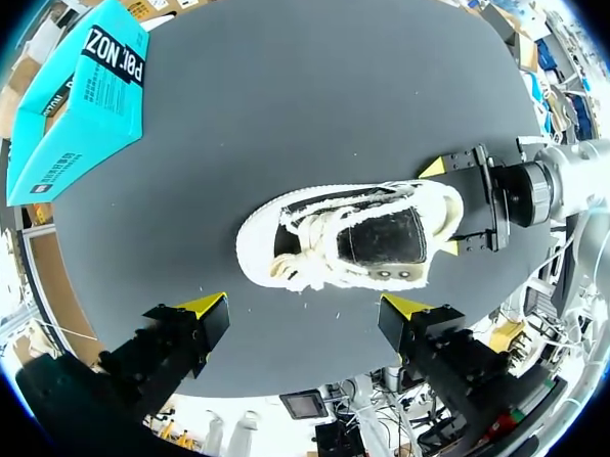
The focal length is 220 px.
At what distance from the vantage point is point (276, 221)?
199 mm

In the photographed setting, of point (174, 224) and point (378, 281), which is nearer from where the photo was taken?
point (378, 281)

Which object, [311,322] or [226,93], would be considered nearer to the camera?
[226,93]

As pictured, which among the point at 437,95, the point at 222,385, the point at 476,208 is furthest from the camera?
the point at 222,385

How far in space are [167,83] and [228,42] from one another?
105mm

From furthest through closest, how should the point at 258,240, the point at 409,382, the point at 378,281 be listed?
the point at 409,382 > the point at 258,240 > the point at 378,281

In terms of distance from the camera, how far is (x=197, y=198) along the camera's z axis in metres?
0.24

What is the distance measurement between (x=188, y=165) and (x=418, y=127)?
300 mm

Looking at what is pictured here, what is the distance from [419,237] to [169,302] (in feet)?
1.05

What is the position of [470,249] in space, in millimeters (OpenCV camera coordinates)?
(203, 29, 209)

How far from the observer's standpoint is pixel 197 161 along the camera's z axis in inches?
9.10

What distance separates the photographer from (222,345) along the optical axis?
27.2 centimetres

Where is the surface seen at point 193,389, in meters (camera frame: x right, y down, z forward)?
(-0.213, 0.313, 0.290)

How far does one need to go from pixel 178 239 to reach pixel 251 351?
0.19 meters

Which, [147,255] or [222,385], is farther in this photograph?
[222,385]

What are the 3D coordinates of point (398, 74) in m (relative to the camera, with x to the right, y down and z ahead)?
(0.131, -0.215, 0.224)

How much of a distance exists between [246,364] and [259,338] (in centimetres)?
6.3

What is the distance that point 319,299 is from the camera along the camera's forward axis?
10.45 inches

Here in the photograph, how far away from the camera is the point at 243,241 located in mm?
217

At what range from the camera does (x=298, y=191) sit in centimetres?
23.3

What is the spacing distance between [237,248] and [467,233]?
1.062 feet

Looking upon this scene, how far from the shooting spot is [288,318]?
0.27 metres

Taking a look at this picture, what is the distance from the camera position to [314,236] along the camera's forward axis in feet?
0.56
